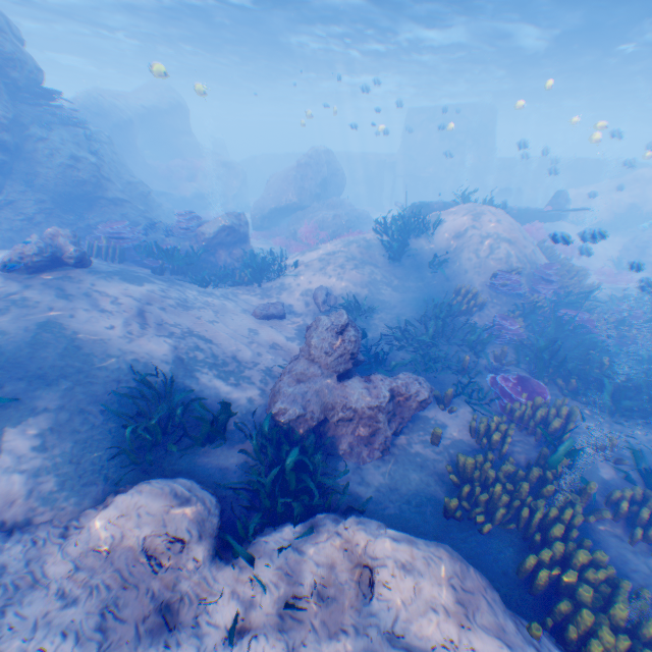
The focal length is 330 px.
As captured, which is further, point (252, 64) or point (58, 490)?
point (252, 64)

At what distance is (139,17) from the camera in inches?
849

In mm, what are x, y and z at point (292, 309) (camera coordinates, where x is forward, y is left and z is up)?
(11938, 1212, 616)

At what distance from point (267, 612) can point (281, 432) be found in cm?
306

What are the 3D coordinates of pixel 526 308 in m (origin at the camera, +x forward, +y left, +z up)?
(12.34, -7.58, 0.68)

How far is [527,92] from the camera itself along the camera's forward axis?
34750 mm

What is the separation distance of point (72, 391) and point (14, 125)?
41.9ft

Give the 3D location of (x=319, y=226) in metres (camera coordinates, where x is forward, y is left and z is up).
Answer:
(19.98, 0.41, 6.09)

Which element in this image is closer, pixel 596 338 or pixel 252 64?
pixel 596 338

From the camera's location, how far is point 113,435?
5668 millimetres

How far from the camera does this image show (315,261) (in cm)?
1334

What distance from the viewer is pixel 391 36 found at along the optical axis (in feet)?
71.5

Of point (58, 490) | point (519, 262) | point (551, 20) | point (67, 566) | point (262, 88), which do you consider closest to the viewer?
point (67, 566)

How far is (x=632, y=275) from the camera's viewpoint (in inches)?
799

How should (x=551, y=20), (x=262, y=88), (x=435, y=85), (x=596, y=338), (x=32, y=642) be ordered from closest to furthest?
(x=32, y=642) < (x=596, y=338) < (x=551, y=20) < (x=435, y=85) < (x=262, y=88)

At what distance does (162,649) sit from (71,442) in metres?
3.40

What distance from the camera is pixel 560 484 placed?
5.92 m

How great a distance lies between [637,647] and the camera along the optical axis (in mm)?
3822

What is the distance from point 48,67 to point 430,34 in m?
44.9

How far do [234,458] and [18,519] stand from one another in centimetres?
296

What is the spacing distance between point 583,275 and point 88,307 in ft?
64.2

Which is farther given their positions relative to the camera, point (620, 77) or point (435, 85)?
point (435, 85)

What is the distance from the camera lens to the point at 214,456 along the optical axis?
5.89 meters
